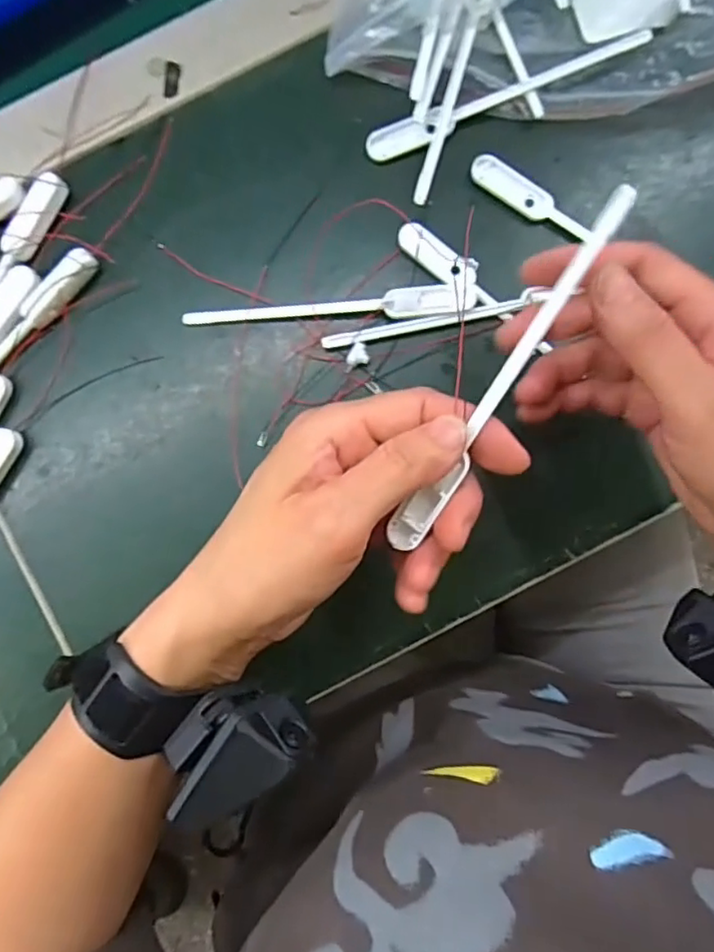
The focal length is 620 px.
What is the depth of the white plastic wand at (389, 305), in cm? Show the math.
Endpoints: (182, 324), (475, 292)
Real size ~ 14.7 cm
Size in pixels = sqrt((475 - 182)**2 + (324 - 292)**2) = 295 px
Depth = focal length * real size / size in pixels = 620 * 14.7 / 295 = 30.9 cm
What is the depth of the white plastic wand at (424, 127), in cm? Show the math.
Endpoints: (365, 152), (650, 37)
Real size ~ 15.3 cm
Size in pixels = sqrt((650 - 365)**2 + (152 - 37)**2) = 307 px
Depth = focal length * real size / size in pixels = 620 * 15.3 / 307 = 30.9 cm
